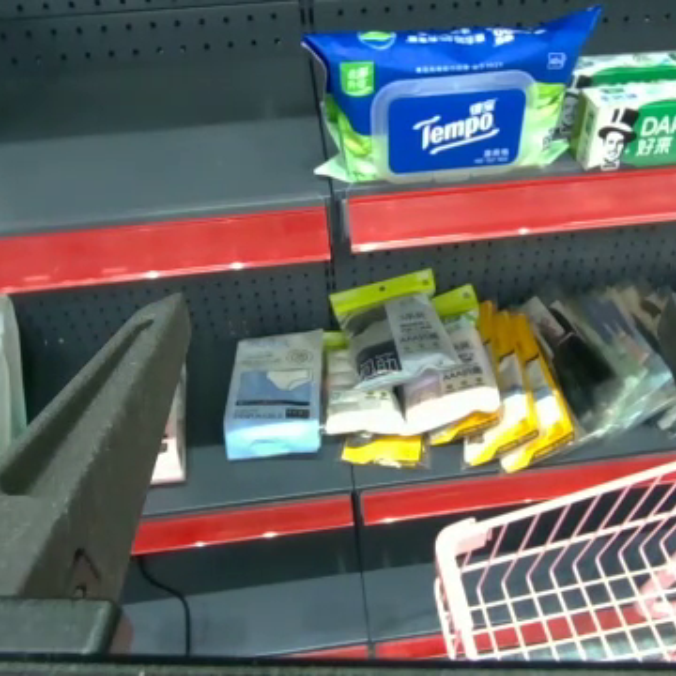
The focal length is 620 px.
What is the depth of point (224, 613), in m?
1.039
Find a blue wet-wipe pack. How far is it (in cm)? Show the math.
Location: (444, 96)
Edge pixels: (324, 111), (565, 89)
Apparent size = √((565 - 324)² + (111 - 89)²) = 242 px
Physical size ≈ 16.6 cm
Distance from the camera = focal length × physical size / apparent size = 620 × 16.6 / 242 = 42.5 cm
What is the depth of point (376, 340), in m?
0.813
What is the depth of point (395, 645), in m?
0.982
